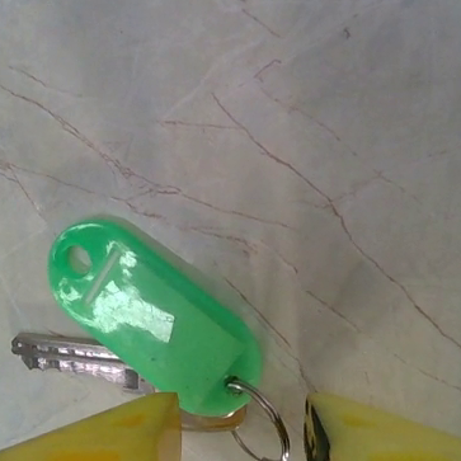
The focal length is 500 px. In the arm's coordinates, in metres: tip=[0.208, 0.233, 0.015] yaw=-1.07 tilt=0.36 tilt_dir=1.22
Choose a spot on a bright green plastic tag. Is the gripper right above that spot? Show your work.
Bright green plastic tag: at (136, 300)
Where the gripper would land: (244, 413)
Offset right in the picture ≈ -0.021 m
Offset up in the picture ≈ 0.022 m
Picture right, in the arm's axes = (cos(yaw), sin(yaw)) = (cos(-1.07), sin(-1.07)) = (0.480, -0.877)
Picture up, in the arm's axes = (-sin(yaw), cos(yaw)) = (0.877, 0.480)
Move = offset right × picture right + offset up × picture up = -0.021 × (0.480, -0.877) + 0.022 × (0.877, 0.480) = (0.009, 0.029) m
Goal = tip + move = (0.208, 0.233) + (0.009, 0.029) = (0.217, 0.262) m
Length of the move = √(0.009² + 0.029²) = 0.030 m
Lined up (within 0.02 m)? 0.030 ≥ 0.02, so no
